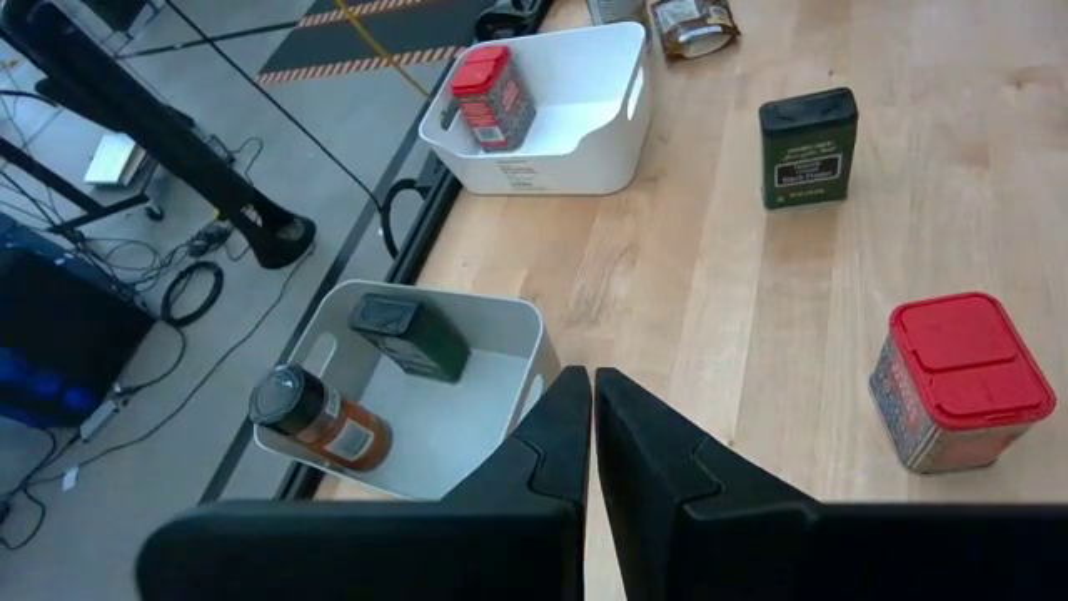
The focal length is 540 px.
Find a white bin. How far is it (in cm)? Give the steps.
Location: (584, 69)
Edge pixels: (534, 35), (534, 194)
Apparent size = 194 - 35 = 159 px
True size: about 15.6 cm
Depth = focal length * true size / apparent size = 540 * 15.6 / 159 = 53.0 cm
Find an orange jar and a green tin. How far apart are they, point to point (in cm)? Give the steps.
Orange jar: at (297, 408), depth: about 34.3 cm
Green tin: at (806, 122), depth: about 35.1 cm
Offset in the image plane: about 37.7 cm
Depth offset = 35.1 - 34.3 = 0.8 cm
Distance = sqrt(offset in the image plane^2 + depth offset^2) = sqrt(37.7^2 + 0.8^2) = 37.7 cm
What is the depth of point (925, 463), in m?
0.28
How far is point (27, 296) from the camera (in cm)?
177.0
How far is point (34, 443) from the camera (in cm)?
196.5
